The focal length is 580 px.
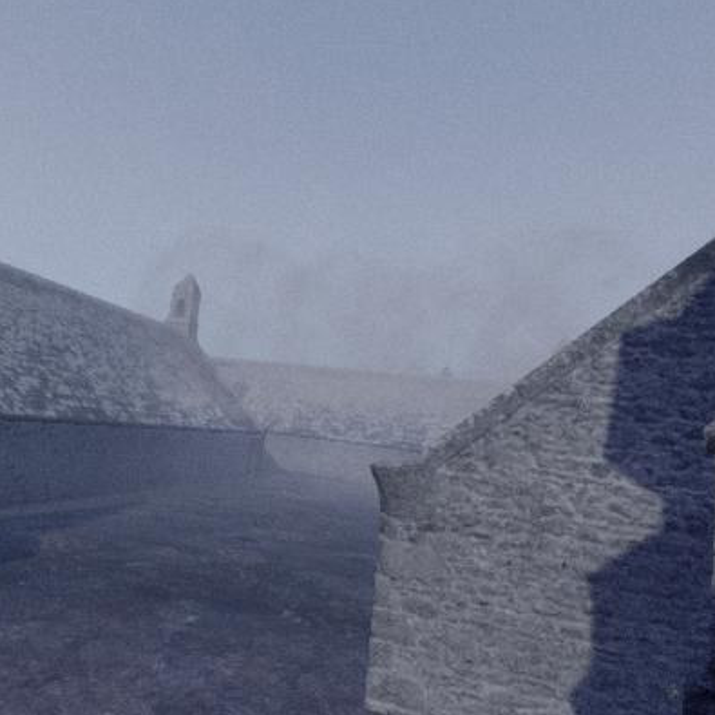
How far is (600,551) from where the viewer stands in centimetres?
844

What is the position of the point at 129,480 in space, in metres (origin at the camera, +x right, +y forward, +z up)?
(-9.76, 23.94, -5.23)

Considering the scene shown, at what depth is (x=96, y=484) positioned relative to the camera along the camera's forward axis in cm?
2177

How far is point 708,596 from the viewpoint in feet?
27.0

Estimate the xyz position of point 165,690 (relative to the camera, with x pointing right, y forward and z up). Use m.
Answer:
(-2.65, 7.95, -4.50)

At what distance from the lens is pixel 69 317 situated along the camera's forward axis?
2572cm

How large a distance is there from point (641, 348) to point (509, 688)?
4.88 m

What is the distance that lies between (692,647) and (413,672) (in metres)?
3.44

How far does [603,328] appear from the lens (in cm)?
884

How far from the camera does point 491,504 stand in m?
8.67

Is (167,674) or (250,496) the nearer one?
(167,674)

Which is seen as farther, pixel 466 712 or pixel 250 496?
pixel 250 496

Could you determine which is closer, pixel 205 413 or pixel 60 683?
pixel 60 683

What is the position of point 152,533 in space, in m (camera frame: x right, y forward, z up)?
(-6.21, 17.15, -5.26)

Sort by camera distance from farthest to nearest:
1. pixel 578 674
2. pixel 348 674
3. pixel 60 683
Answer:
pixel 348 674 > pixel 578 674 > pixel 60 683

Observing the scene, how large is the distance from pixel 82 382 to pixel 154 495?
228 inches

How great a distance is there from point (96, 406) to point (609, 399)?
19.1 meters

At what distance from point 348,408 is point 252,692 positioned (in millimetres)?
40601

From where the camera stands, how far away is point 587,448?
8.61 m

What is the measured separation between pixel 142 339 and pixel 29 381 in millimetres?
12613

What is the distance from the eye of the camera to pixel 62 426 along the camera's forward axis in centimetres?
1951

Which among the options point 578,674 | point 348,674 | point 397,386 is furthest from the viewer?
point 397,386

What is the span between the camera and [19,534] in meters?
14.4
